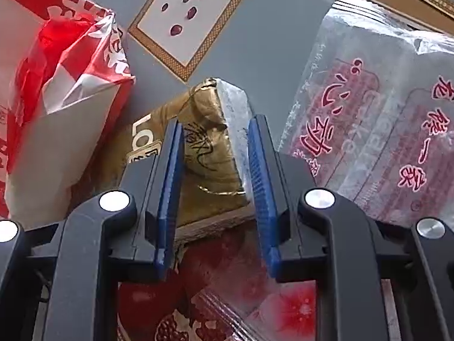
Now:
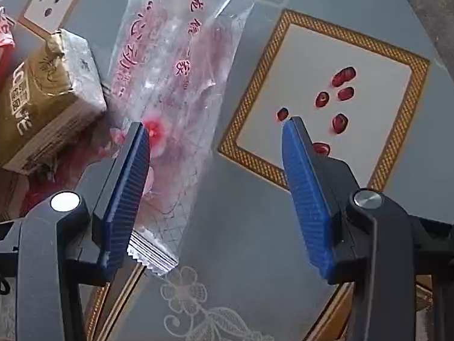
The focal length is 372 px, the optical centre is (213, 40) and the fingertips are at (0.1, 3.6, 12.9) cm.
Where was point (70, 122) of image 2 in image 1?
[223, 221]
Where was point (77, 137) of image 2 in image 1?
[223, 232]
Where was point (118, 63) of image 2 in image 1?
[297, 140]
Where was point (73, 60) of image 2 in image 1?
[236, 134]
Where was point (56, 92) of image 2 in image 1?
[216, 189]
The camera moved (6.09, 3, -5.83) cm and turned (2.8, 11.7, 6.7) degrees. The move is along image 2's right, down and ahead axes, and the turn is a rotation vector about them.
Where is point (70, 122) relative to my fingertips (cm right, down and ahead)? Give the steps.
Match in image 1: (223, 221)
Lens distortion: large, but it mostly cancels out here
Corrected for the turn = (223, 221) rotated by (-2.8, -11.7, -6.7) degrees = (169, 248)
Parallax in y = 248 - 122 = 126 px
Pixels from centre = 248 - 40 = 208 px
Depth = (focal length * move down - pixels from centre * move ahead) / parallax = (372 * 3 - 208 * (-5.83)) / 126 = (1116 - (-1212.64)) / 126 = 2328.64 / 126 = 18.5 cm
Right of the camera ≈ -7.7 cm
Down from the camera ≈ 4.4 cm
Offset = (right, down, depth) - fingertips = (-7.7, 4.4, 18.5) - (0.1, 3.6, 12.9) = (-7.8, 0.8, 5.6) cm
Would closing now pinch that exact spot? no
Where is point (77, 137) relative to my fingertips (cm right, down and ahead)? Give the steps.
Match in image 1: (223, 232)
Lens distortion: large, but it mostly cancels out here
Corrected for the turn = (223, 232) rotated by (-2.8, -11.7, -6.7) degrees = (170, 260)
Parallax in y = 260 - 137 = 123 px
Pixels from centre = 260 - 40 = 220 px
Depth = (focal length * move down - pixels from centre * move ahead) / parallax = (372 * 3 - 220 * (-5.83)) / 123 = (1116 - (-1282.6)) / 123 = 2398.6 / 123 = 19.5 cm
Right of the camera ≈ -7.6 cm
Down from the camera ≈ 5.5 cm
Offset = (right, down, depth) - fingertips = (-7.6, 5.5, 19.5) - (0.1, 3.6, 12.9) = (-7.7, 1.9, 6.6) cm
Would closing now pinch that exact spot? no
